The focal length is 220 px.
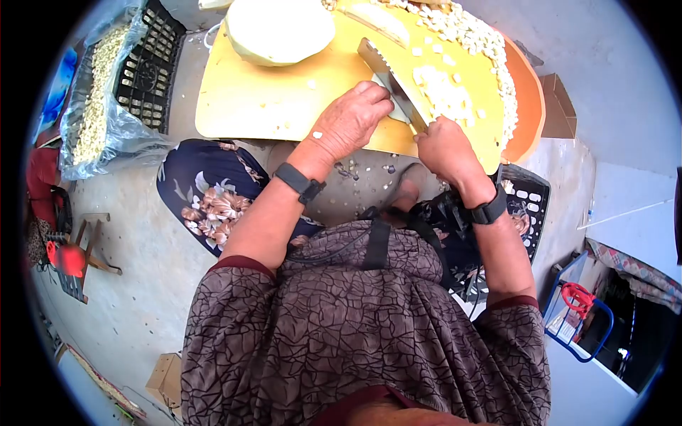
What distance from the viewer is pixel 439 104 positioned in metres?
0.334

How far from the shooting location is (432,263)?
331 millimetres

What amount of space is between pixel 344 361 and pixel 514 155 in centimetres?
89.4

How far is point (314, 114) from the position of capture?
0.299 m

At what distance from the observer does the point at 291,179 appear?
0.857 feet

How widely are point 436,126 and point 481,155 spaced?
0.223m

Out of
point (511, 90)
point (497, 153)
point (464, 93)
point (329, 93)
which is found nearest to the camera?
point (329, 93)

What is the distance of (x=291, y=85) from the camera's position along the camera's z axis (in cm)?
27.5

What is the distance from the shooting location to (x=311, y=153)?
0.268m

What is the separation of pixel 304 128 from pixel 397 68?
0.628 ft

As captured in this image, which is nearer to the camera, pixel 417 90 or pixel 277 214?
pixel 277 214

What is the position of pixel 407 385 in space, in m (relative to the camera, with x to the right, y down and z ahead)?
(0.043, 0.149, 0.148)

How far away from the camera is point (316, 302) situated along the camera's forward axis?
0.216 m

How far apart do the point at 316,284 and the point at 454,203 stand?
0.207 metres

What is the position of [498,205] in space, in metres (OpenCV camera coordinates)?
(0.162, -0.014, 0.217)

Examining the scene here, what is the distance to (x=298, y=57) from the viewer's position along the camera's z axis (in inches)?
8.46

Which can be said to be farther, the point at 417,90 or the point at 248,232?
the point at 417,90

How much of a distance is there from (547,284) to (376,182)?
1.720m

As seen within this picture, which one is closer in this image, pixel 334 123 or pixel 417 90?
pixel 334 123

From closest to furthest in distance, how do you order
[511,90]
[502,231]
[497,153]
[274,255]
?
[502,231]
[274,255]
[497,153]
[511,90]

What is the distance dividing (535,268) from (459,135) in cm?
148.0

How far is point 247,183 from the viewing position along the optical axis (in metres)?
0.276

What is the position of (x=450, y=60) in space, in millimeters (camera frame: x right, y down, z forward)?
(175, -301, 313)
